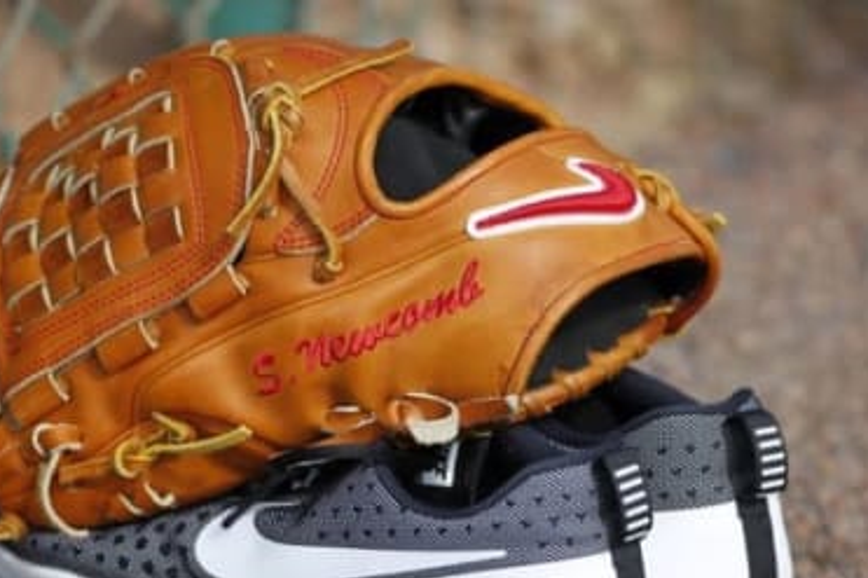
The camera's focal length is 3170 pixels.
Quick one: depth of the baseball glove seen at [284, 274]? 113.6 cm
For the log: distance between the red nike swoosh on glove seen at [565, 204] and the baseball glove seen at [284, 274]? 10.3 cm
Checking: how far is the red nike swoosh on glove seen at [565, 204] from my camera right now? 113.0 cm
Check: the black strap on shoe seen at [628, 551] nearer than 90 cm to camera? nope
